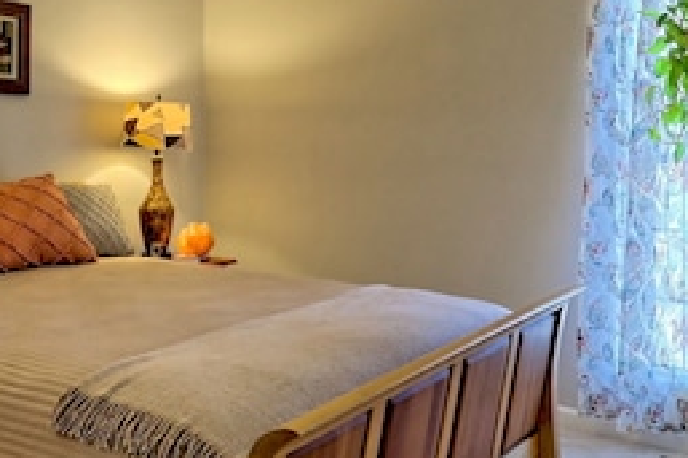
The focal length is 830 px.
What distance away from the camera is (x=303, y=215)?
4616 mm

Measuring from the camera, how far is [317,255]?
4.59 metres

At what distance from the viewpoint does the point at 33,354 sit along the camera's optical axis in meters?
2.02

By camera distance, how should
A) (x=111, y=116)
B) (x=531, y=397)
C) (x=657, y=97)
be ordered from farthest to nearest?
(x=111, y=116), (x=657, y=97), (x=531, y=397)

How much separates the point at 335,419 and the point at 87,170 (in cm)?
296

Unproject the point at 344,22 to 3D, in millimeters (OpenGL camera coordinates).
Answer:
(-11, 1105, -4371)

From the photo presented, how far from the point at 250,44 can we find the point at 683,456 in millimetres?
2935

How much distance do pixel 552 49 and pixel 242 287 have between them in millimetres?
1850

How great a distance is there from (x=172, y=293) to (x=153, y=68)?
6.96 feet

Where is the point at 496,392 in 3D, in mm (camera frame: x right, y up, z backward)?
(425, -460, -2517)

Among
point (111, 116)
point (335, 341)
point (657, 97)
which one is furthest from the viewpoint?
point (111, 116)

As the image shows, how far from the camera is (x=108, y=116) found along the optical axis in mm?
4285

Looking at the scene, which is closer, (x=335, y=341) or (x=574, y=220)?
(x=335, y=341)

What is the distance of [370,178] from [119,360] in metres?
2.56

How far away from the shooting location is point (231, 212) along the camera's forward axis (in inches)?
192

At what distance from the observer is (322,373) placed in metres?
1.96

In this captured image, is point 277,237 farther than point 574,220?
Yes

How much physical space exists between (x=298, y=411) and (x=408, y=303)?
91cm

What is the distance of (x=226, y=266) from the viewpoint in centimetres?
368

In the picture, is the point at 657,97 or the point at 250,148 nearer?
the point at 657,97

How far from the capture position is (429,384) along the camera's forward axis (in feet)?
6.91

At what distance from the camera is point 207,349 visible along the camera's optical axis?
2.04 m

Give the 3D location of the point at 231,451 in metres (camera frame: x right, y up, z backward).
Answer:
(-0.22, -0.41, -1.59)
